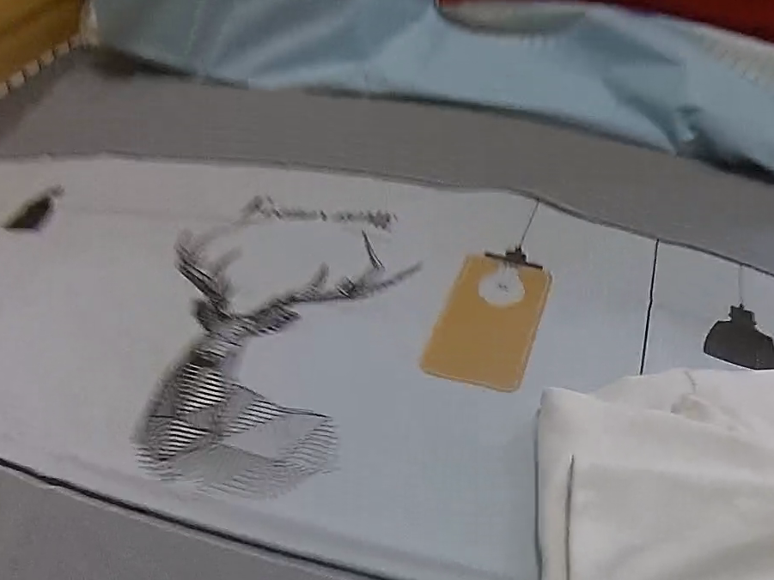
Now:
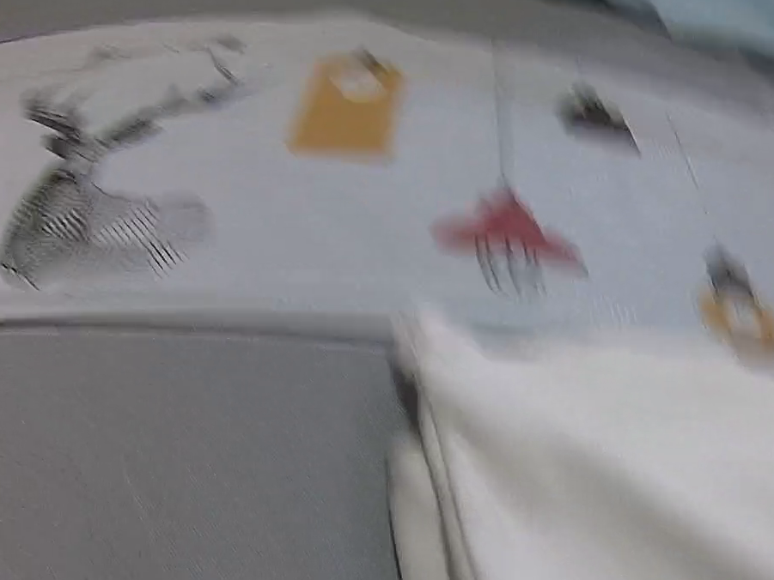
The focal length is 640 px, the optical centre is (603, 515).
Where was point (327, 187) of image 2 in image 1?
[454, 418]
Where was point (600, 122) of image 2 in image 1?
[749, 345]
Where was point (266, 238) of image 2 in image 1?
[387, 472]
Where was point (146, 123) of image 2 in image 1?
[288, 305]
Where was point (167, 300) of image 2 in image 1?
[288, 525]
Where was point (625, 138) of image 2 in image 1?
[772, 365]
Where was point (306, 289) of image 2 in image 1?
[417, 539]
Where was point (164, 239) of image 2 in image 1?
[292, 455]
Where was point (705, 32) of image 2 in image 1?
out of view
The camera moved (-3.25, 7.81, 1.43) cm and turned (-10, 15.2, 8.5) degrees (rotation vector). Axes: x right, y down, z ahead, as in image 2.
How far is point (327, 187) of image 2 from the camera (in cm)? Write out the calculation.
Same point in image 1: (454, 418)
Lens distortion: too large to triangulate
Estimated depth: about 26.8 cm
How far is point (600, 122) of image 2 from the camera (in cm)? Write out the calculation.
Same point in image 1: (749, 345)
Lens distortion: too large to triangulate
Estimated depth: about 38.4 cm
